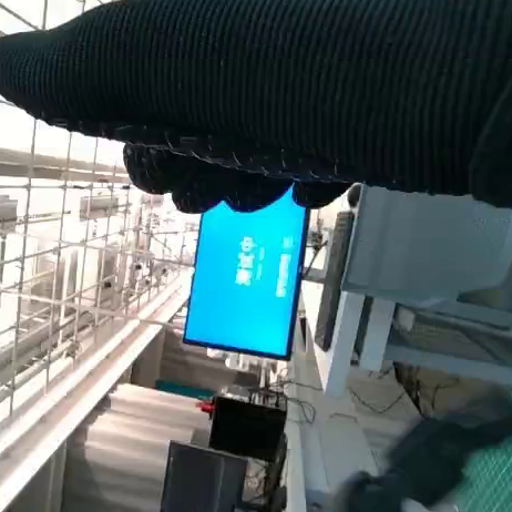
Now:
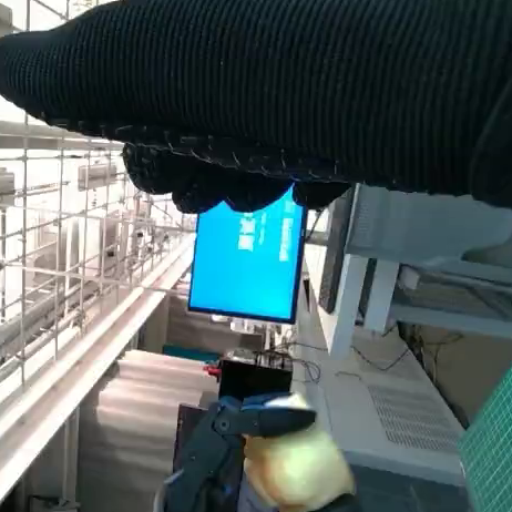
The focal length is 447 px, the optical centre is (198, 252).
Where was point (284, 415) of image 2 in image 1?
moved
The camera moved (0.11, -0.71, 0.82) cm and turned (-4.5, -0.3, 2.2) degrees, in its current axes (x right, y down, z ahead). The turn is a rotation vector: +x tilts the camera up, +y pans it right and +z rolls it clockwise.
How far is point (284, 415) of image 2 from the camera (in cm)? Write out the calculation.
Same point in image 1: it moved, so can't triangulate
Depth by eye ≈ 26.9 cm
